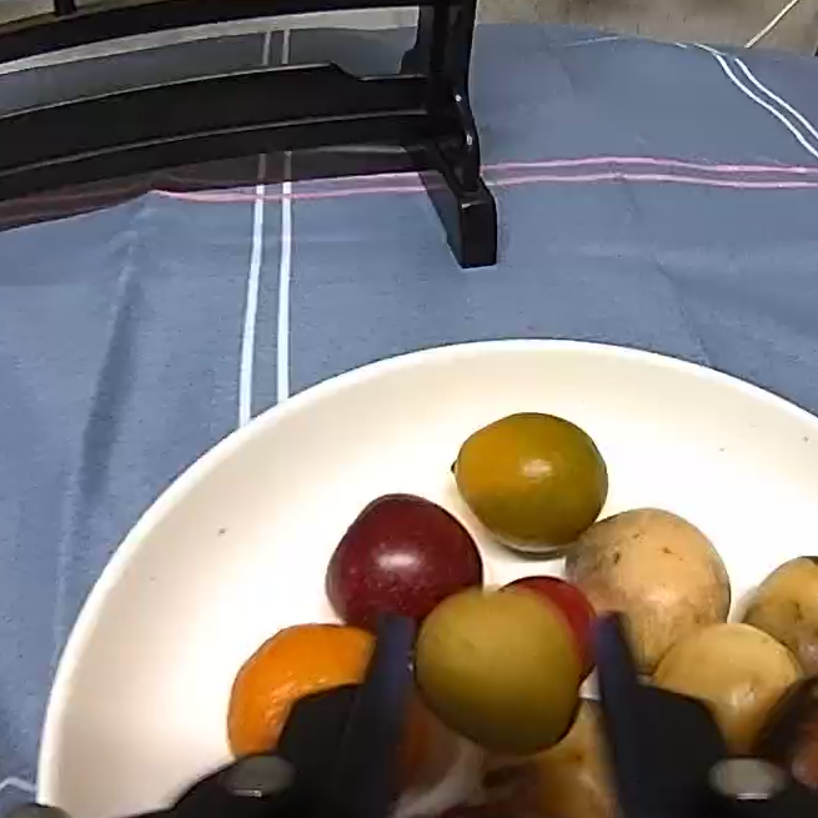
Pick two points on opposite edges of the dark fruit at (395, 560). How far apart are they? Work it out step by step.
Actual size ≈ 3.7 cm
Endpoints: (328, 600), (460, 523)
Size in pixels = √((460 - 328)² + (600 - 523)²) = 153 px
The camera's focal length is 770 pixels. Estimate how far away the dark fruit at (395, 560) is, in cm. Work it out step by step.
Depth = focal length × actual size / size in pixels = 770 × 3.7 / 153 = 18.6 cm
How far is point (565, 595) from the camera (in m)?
0.18
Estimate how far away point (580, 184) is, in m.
0.36
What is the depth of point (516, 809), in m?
0.13
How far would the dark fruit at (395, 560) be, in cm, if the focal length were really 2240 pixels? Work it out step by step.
Depth = focal length × actual size / size in pixels = 2240 × 3.7 / 153 = 54.2 cm
